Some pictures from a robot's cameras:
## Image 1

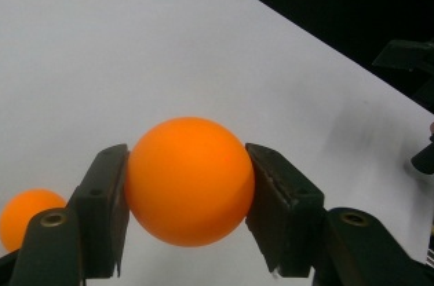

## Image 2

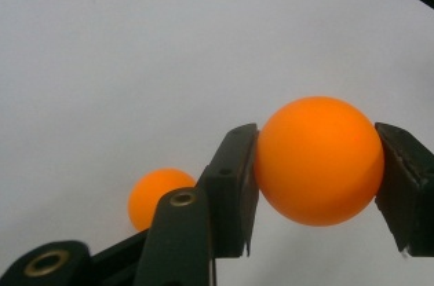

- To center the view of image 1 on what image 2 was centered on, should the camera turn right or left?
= left
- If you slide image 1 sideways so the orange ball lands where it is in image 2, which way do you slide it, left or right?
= right
